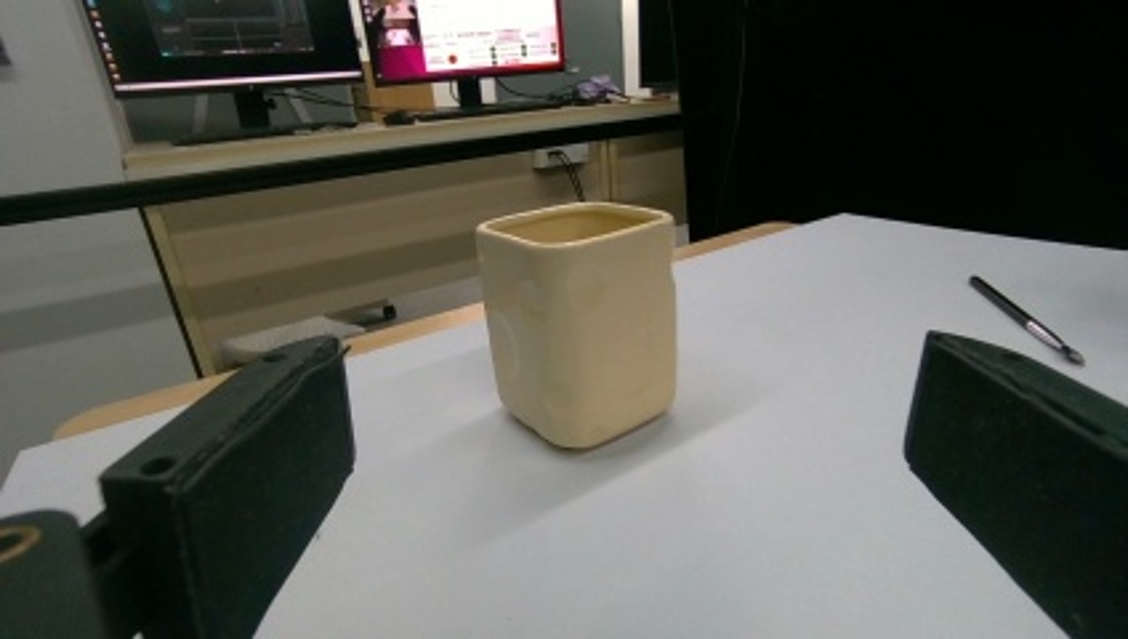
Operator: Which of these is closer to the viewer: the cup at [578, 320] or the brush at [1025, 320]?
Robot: the cup
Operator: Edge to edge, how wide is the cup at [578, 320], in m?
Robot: The cup at [578, 320]: about 0.096 m.
